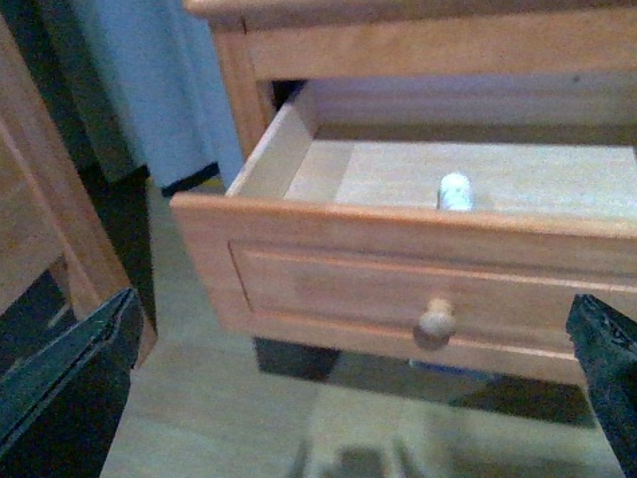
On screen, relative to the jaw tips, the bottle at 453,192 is higher.
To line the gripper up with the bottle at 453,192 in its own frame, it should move 4.3 inches to the right and 5.4 inches down.
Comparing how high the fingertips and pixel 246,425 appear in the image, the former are higher.
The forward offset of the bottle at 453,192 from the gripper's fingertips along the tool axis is 11.5 inches.
